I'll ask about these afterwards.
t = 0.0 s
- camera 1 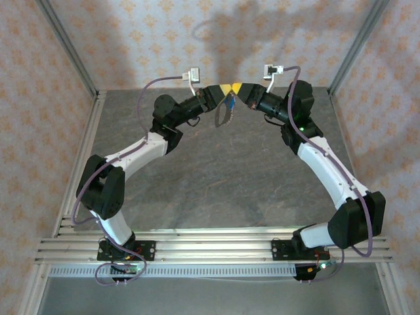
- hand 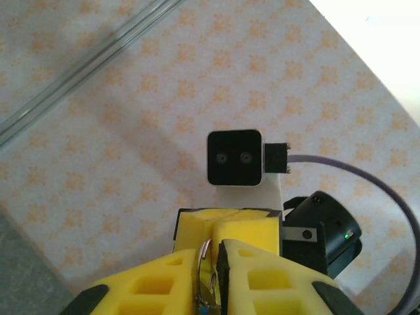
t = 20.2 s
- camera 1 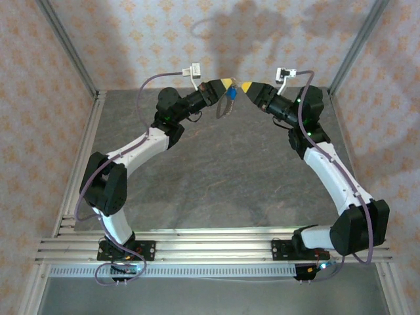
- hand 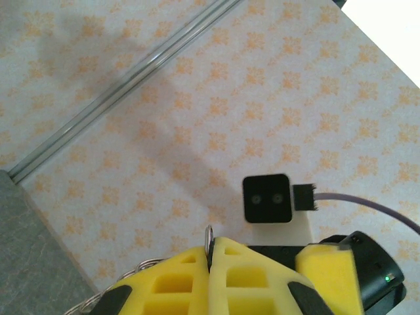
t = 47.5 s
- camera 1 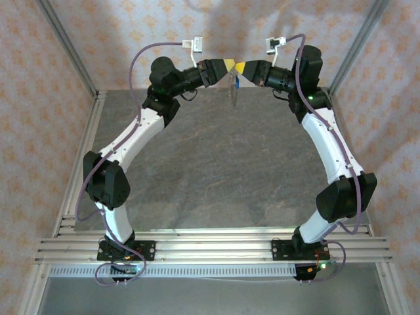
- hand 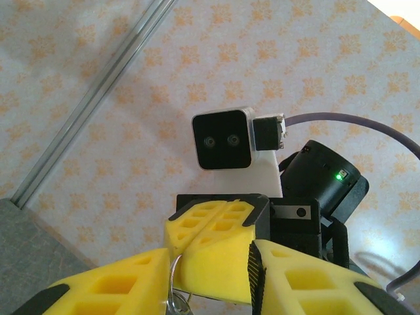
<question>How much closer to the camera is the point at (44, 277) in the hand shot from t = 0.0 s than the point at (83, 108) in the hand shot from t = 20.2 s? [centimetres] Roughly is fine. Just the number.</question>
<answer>9</answer>
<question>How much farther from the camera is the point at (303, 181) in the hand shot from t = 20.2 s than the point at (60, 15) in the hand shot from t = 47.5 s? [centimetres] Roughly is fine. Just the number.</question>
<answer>22</answer>
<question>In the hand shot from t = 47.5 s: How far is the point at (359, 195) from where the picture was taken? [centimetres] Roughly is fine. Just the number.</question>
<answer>24</answer>
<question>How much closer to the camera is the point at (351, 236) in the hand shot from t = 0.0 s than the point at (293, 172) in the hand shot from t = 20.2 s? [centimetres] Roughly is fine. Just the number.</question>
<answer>42</answer>
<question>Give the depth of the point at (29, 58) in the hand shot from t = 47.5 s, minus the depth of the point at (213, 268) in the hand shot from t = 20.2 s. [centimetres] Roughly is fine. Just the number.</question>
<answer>37</answer>
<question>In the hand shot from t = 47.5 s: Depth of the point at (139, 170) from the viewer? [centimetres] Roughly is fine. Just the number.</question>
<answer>68</answer>
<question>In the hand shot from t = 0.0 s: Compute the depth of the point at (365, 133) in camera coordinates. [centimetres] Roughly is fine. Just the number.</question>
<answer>67</answer>
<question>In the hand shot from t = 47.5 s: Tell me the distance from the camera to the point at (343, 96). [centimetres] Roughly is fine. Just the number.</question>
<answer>61</answer>
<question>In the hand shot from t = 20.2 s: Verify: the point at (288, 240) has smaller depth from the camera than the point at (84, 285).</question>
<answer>Yes</answer>
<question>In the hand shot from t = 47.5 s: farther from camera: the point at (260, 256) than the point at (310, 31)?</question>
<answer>No</answer>
